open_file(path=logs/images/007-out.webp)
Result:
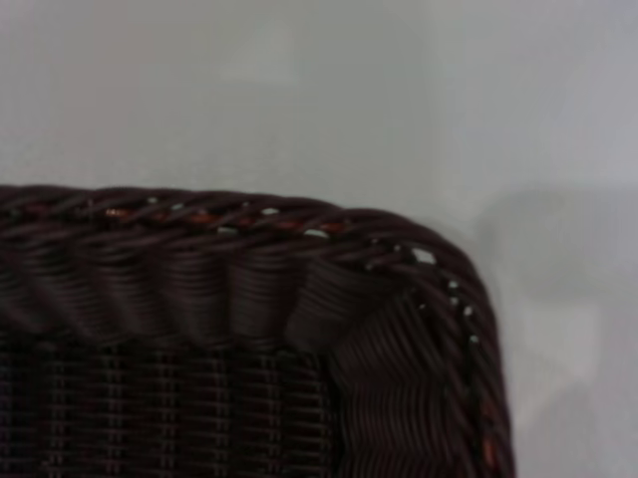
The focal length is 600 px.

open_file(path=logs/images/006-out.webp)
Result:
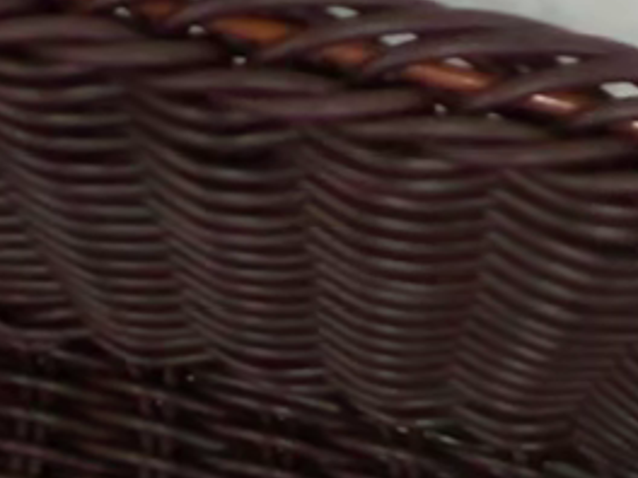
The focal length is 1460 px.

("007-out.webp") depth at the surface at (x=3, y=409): 27.4 cm.
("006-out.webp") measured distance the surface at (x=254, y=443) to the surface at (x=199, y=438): 1.0 cm.
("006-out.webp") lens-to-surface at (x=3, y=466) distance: 25.9 cm.
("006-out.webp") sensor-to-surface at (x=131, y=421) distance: 26.0 cm.
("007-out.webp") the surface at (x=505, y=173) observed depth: 29.7 cm.
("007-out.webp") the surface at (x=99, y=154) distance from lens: 29.0 cm.
